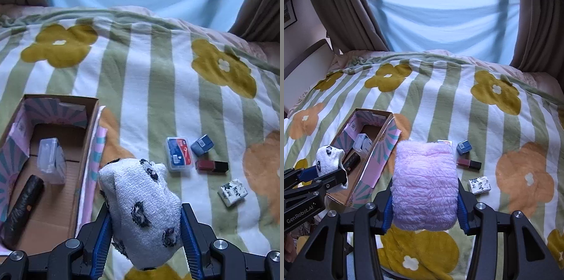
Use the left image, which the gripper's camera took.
In terms of distance to the camera, between the dark red tube near 211,165 and the cardboard box near 84,162 the larger belongs to the dark red tube.
The camera sees the white spotted sock near 143,205 at a depth of 0.102 metres.
